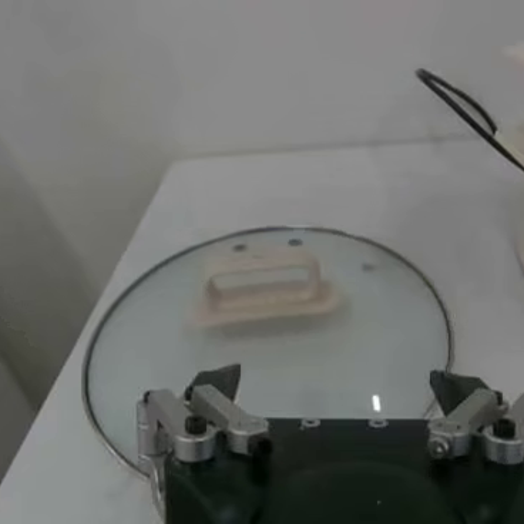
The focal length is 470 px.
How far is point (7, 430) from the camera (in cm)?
70.2
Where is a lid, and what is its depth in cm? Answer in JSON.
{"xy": [298, 302], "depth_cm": 35.2}
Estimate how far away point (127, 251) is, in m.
0.479
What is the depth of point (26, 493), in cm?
28.8
